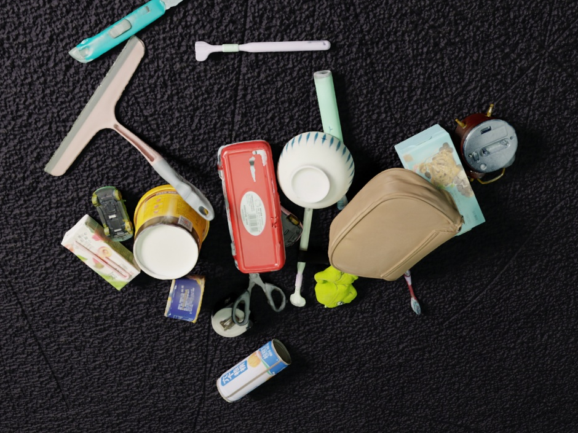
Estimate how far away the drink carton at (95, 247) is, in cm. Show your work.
Edge pixels: (72, 227), (132, 280)
Real size across the view ≈ 12.7 cm
Apparent size = √((132 − 72)² + (280 − 227)²) = 80 px
Focal length ≈ 560 px
Depth = focal length × real size / apparent size = 560 × 12.7 / 80 = 88.9 cm
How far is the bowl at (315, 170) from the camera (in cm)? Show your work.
Edge pixels: (315, 131), (315, 208)
Real size across the view ≈ 11.4 cm
Apparent size = 208 − 131 = 77 px
Depth = focal length × real size / apparent size = 560 × 11.4 / 77 = 82.9 cm
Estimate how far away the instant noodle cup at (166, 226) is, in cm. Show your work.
Edge pixels: (168, 184), (168, 279)
Real size across the view ≈ 14.5 cm
Apparent size = 279 − 184 = 95 px
Depth = focal length × real size / apparent size = 560 × 14.5 / 95 = 85.5 cm
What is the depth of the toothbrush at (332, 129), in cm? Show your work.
Edge pixels: (321, 70), (345, 205)
Real size across the view ≈ 20.7 cm
Apparent size = √((345 − 321)² + (205 − 70)²) = 137 px
Depth = focal length × real size / apparent size = 560 × 20.7 / 137 = 84.6 cm
